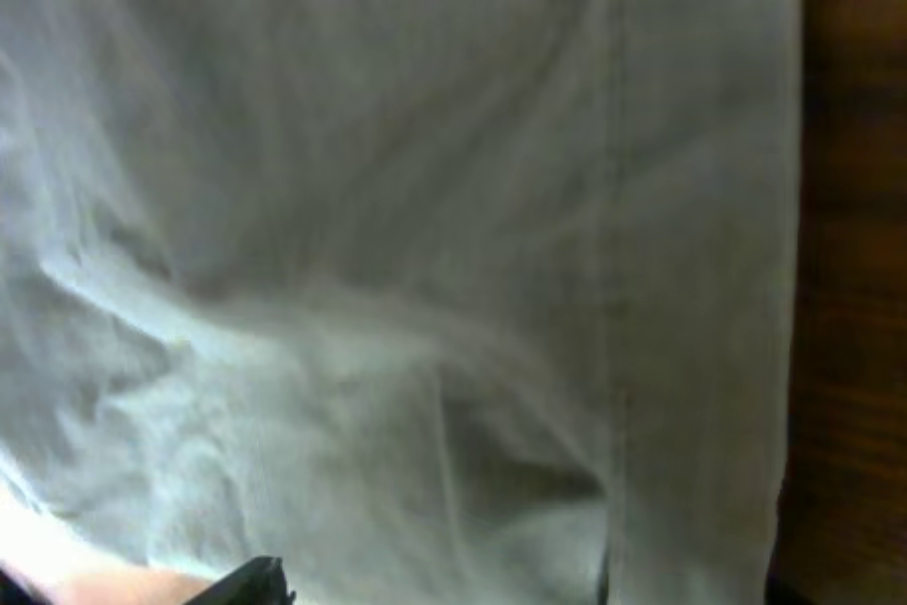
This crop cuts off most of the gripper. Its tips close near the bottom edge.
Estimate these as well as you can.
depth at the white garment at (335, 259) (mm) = 105
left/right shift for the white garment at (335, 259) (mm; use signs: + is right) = -27
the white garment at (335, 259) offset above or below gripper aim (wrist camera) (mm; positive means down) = -42
